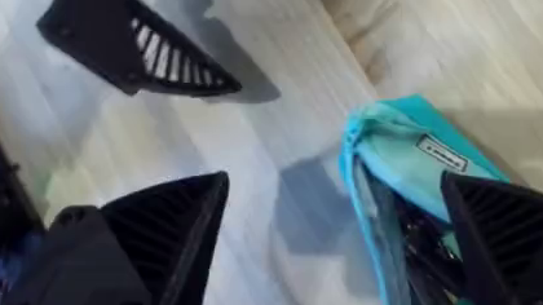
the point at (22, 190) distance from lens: 42.2 centimeters
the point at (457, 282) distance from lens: 27.8 centimeters
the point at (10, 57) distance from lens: 42.1 centimeters
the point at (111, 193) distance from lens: 39.8 centimeters
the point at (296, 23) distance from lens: 34.2 centimeters
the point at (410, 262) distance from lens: 28.5 centimeters
